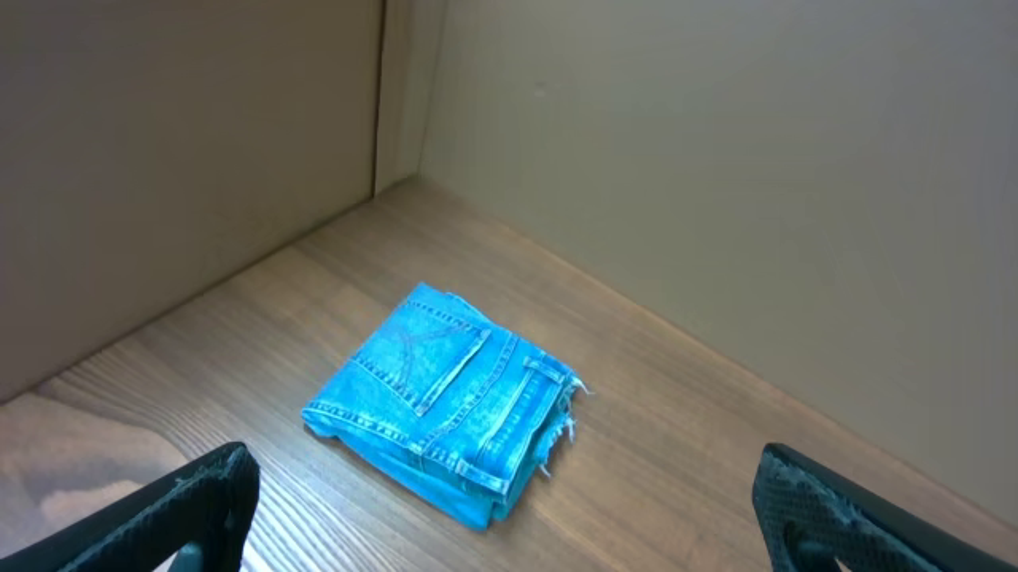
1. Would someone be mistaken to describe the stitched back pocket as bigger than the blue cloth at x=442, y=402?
yes
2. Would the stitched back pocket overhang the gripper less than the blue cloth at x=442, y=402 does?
yes
